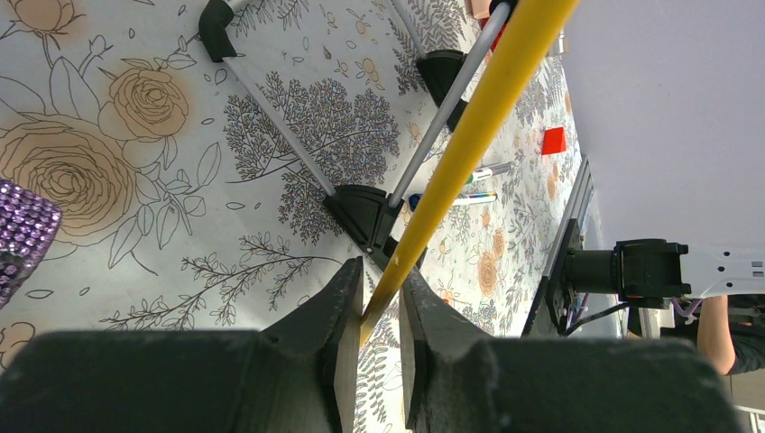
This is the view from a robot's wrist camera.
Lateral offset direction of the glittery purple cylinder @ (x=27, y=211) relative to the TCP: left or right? The answer is left.
